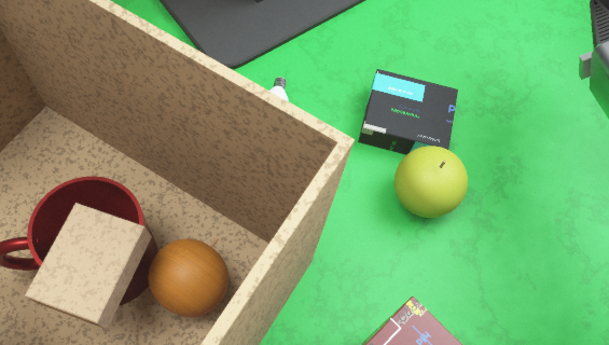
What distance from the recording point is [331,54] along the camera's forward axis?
1.983 ft

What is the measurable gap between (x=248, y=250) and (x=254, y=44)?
22.0 centimetres

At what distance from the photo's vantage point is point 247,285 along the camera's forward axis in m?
0.264

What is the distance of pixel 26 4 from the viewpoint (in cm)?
38.2

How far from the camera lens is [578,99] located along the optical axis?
23.95 inches

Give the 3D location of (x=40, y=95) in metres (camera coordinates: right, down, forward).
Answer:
(-0.244, -0.071, 0.525)

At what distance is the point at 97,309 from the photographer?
0.359 meters

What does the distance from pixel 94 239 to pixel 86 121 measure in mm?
169

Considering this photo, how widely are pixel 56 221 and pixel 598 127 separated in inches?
20.82

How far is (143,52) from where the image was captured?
0.343 meters

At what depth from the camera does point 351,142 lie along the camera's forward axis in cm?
30.4

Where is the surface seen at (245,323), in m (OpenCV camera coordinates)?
(-0.032, 0.081, 0.301)

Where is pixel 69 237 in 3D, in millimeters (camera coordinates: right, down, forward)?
(-158, 44, 379)

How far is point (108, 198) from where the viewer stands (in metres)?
0.457

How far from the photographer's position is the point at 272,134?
0.336 m
